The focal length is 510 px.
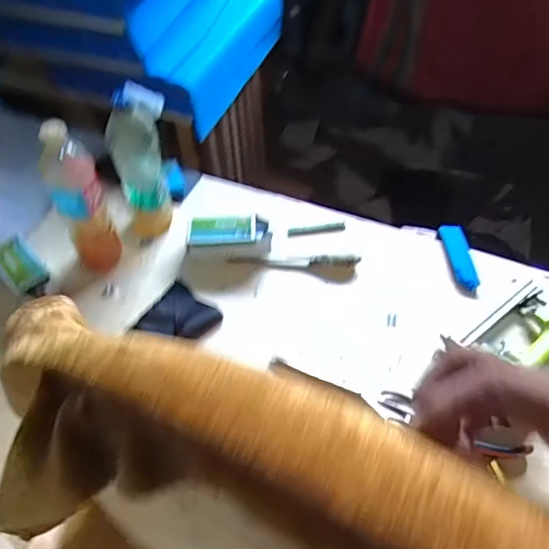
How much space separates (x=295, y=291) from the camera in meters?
0.877

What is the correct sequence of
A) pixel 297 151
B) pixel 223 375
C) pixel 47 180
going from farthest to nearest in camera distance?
pixel 297 151 > pixel 47 180 > pixel 223 375

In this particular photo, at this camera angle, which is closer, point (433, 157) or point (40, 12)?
point (40, 12)

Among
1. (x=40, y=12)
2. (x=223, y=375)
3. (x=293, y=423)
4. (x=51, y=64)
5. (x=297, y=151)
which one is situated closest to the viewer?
(x=293, y=423)

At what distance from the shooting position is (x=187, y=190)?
3.268 feet

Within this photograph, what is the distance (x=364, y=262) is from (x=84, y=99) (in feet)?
2.279

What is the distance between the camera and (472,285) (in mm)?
877

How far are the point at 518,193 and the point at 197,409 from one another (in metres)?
1.692

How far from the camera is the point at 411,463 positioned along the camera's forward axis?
222 mm

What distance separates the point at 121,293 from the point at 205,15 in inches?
29.23

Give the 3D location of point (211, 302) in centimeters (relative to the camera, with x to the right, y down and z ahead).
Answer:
(-10.5, 4.6, 85.8)

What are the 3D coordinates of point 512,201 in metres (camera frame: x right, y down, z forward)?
(0.757, -0.232, 1.627)

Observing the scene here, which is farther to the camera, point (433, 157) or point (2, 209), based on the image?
point (433, 157)

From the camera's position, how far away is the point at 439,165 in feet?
5.690

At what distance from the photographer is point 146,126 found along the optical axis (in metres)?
0.795

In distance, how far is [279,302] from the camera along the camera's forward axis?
0.864 meters

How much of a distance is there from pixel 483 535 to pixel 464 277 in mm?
734

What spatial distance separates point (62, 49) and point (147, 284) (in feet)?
1.662

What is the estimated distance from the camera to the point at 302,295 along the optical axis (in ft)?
2.853

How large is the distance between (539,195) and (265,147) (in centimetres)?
91.2

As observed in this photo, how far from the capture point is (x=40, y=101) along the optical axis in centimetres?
119.8

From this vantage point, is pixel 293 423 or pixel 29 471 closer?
pixel 293 423

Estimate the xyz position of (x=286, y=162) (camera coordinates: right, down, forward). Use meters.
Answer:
(0.039, -0.360, 1.643)
